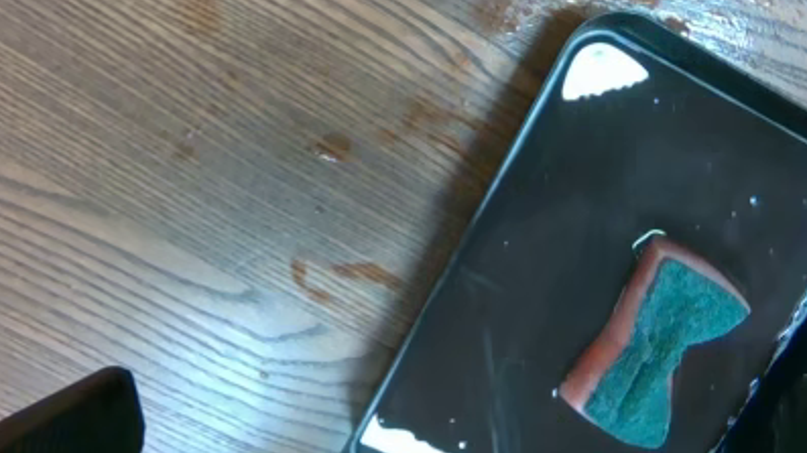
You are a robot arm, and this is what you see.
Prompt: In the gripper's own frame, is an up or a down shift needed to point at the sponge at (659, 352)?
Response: Down.

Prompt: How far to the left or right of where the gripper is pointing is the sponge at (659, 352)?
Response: Right 10.0 centimeters.

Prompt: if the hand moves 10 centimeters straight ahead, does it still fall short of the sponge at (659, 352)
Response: Yes.

